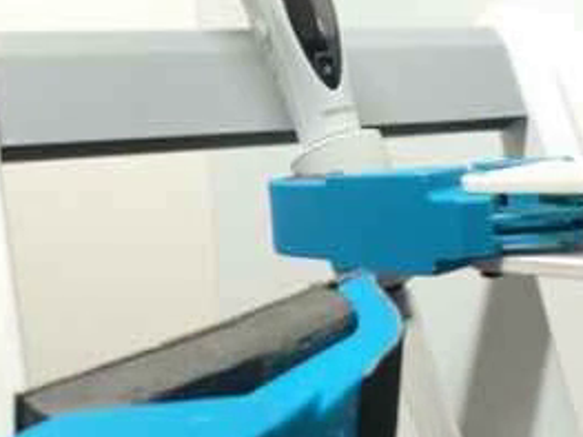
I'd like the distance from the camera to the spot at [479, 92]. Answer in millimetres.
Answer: 462 millimetres
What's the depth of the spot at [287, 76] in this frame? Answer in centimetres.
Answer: 40.4 centimetres
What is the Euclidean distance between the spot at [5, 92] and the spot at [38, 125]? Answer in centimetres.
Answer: 1.8 centimetres
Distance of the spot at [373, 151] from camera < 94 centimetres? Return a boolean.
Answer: true
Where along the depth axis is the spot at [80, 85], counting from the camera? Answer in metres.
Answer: 0.382 metres
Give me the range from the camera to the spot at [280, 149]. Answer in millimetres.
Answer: 648 millimetres
